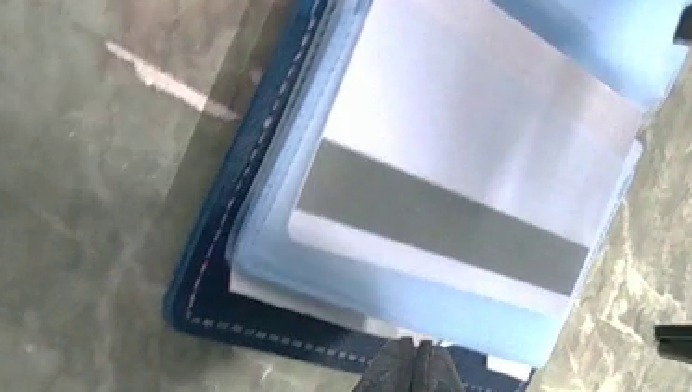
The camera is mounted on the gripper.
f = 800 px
Input: Estimate how far from the lens the spot at pixel (240,264) is.
Output: 139 mm.
Input: Let me know the depth of the spot at pixel (492,257).
Output: 167 mm.
Input: Of the spot at pixel (420,378) and the spot at pixel (281,45), which lies nearer to the camera?
Output: The spot at pixel (420,378).
Input: How far from the camera would you say the spot at pixel (384,201) is?
Output: 150 mm.
Input: Work out how far the spot at pixel (282,313) is from the camera's viewpoint.
Output: 153 mm.
